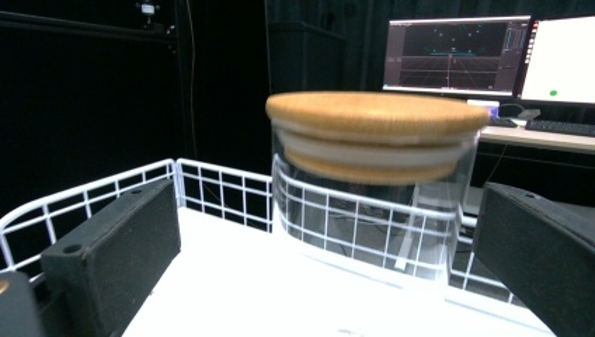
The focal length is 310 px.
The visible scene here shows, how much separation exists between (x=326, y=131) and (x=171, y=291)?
0.565 feet

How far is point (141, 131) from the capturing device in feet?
4.03

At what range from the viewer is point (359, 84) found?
1.99m

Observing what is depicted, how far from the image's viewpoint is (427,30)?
1.51 m

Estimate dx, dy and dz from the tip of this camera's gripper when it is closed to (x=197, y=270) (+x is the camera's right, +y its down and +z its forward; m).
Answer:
(-0.079, 0.063, 0.103)

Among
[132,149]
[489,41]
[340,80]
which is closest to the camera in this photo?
[132,149]

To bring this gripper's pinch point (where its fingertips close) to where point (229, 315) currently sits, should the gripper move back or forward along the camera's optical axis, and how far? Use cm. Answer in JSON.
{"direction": "forward", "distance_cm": 6.5}

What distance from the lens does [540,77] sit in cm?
135.5

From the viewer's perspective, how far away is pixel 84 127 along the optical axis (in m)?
1.04

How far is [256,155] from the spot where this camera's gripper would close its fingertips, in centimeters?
143.5

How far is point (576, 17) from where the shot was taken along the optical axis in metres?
1.27

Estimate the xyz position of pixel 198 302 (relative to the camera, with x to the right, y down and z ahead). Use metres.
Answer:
(-0.060, 0.081, 0.185)

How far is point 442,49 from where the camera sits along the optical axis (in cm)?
150.2

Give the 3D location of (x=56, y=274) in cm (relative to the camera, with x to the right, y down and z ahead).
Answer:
(-4.4, 1.9, 5.6)

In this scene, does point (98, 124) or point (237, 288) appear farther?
point (98, 124)

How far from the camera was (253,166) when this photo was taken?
61.04 inches

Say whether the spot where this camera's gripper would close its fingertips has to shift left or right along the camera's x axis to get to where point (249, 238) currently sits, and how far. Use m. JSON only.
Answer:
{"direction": "left", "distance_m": 0.049}

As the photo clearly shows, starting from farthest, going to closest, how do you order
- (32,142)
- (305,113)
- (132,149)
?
(132,149) > (32,142) > (305,113)

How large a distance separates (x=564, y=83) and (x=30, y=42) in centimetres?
198.1

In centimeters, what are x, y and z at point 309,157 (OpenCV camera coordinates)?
(0.3, -0.3, 8.1)

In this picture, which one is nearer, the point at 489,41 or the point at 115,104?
the point at 115,104

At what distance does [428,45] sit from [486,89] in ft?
1.15

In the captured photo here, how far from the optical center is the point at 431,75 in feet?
5.09

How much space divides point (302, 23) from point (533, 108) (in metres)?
1.16

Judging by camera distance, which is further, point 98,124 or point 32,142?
point 98,124

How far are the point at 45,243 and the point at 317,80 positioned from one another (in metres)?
1.34

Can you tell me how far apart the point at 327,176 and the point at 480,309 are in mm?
171
